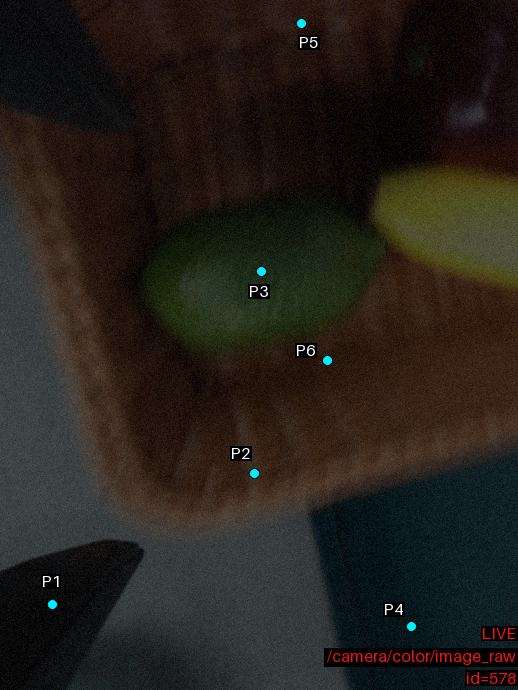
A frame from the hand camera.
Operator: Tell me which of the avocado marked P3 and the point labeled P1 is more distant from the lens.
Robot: avocado marked P3
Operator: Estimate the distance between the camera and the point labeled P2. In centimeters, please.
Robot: 23.2
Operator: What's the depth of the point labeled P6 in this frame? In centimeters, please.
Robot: 27.6
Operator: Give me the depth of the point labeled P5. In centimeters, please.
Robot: 23.7
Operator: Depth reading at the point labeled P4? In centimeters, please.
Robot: 33.2
